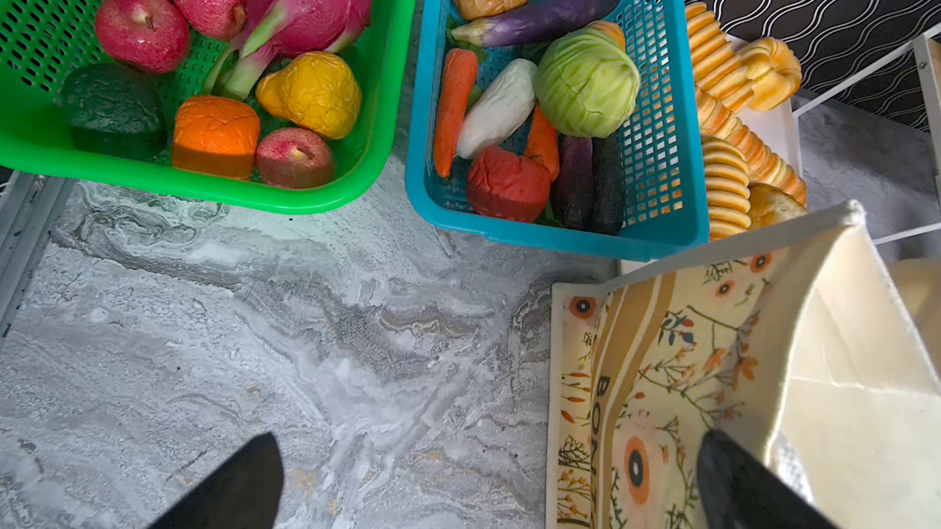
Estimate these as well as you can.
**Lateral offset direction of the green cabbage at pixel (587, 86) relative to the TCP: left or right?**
right

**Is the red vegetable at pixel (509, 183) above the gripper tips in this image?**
yes

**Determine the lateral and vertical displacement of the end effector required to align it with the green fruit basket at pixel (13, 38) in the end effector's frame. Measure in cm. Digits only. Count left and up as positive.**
30.6, 5.7

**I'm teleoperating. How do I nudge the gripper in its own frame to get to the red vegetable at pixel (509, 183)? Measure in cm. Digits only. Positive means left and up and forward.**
-1.9, -5.4, 27.6

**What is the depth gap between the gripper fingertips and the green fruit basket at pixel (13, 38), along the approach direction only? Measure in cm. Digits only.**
23.7

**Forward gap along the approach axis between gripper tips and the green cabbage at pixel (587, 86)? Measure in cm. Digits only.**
32.4

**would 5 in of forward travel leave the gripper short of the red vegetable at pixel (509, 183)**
yes

